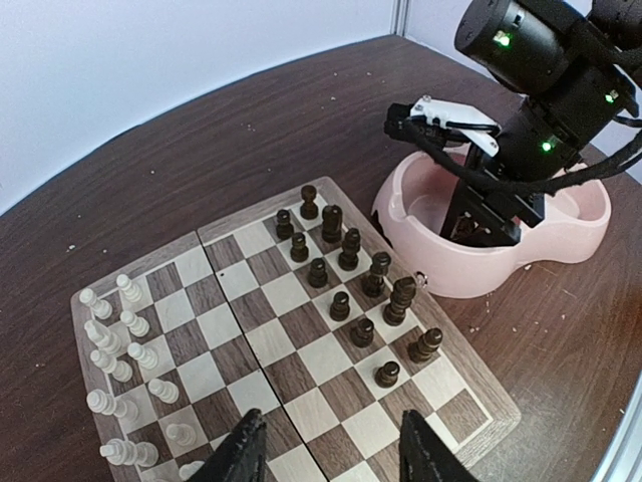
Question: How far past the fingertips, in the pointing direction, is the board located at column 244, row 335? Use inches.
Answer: 5.2 inches

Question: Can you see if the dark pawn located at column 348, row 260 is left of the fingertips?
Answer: Nope

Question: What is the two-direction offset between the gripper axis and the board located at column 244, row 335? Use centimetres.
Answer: Left by 6.7 centimetres and down by 7.2 centimetres

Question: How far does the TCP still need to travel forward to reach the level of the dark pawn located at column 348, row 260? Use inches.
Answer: 7.1 inches

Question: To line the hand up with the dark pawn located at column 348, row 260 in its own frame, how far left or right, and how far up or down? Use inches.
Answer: Right by 0.5 inches and down by 1.2 inches

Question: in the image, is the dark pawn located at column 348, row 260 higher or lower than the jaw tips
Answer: Higher

